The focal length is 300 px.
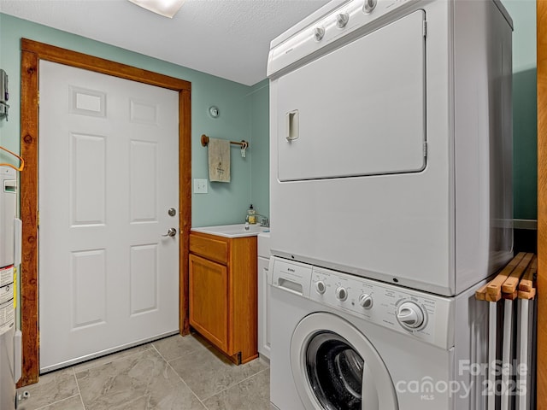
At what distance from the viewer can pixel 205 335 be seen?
7.43 ft

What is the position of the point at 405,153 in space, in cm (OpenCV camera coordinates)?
(38, -15, 87)

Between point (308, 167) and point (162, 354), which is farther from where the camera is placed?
point (162, 354)

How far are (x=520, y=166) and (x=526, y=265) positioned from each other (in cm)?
51

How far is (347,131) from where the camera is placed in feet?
3.36

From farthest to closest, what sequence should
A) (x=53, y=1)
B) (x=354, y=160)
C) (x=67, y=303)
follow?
(x=67, y=303) → (x=53, y=1) → (x=354, y=160)

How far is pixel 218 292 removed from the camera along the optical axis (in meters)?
2.11

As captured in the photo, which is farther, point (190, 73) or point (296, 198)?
point (190, 73)

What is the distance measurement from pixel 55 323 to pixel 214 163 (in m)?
1.61

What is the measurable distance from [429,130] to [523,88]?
3.09ft

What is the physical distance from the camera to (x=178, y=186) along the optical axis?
8.24 feet

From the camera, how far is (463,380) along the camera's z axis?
0.83 meters

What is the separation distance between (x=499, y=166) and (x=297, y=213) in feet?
2.43

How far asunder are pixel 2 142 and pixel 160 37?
1.15 meters

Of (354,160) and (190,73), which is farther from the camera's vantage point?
(190,73)

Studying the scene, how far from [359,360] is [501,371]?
45 centimetres

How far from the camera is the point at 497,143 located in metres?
1.05

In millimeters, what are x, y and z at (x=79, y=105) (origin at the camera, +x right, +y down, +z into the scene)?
(-1331, -685, 2062)

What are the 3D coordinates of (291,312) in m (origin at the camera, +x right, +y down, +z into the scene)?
(0.08, 0.45, 1.25)

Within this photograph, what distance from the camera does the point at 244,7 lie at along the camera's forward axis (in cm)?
171

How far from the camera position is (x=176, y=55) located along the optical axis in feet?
7.53

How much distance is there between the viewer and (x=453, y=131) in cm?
80

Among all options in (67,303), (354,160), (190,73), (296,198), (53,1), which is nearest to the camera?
(354,160)
